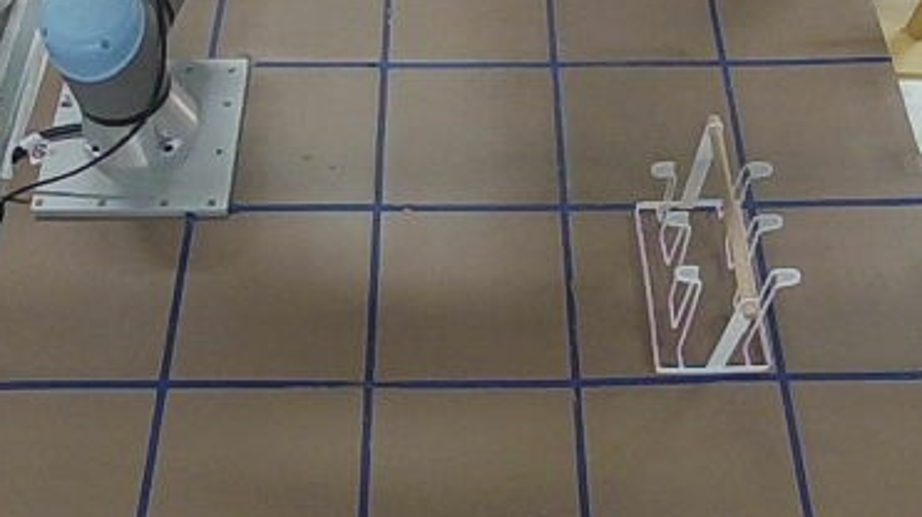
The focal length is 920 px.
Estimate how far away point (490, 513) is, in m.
0.99
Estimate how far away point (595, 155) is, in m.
1.22
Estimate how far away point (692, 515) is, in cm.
98.2
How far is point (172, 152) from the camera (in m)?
1.19
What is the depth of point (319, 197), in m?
1.19
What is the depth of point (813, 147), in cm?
122.1
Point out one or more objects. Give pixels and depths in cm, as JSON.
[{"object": "white wire cup rack", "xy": [709, 289], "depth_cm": 111.1}]
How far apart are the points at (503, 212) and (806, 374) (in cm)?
41.3
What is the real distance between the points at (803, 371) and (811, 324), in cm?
6.3
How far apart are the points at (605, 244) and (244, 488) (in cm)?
51.6
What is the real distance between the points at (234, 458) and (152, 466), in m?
0.09
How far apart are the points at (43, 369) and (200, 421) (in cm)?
20.2
